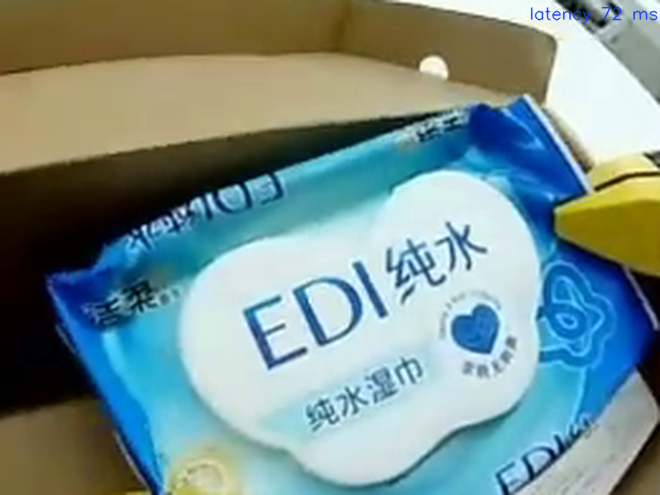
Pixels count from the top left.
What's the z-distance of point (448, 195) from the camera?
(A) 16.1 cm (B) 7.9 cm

A

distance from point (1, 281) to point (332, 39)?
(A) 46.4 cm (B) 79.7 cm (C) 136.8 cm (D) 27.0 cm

D

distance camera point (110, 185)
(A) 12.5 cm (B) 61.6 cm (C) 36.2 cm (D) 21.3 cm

A

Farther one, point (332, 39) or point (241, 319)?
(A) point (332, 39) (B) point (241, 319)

A

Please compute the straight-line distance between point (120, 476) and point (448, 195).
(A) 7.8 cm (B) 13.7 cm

B

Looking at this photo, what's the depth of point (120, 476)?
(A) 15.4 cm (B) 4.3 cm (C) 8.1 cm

A

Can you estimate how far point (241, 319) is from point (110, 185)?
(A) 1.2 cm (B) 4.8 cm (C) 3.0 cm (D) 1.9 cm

B

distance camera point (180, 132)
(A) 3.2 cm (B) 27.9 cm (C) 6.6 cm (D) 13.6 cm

D

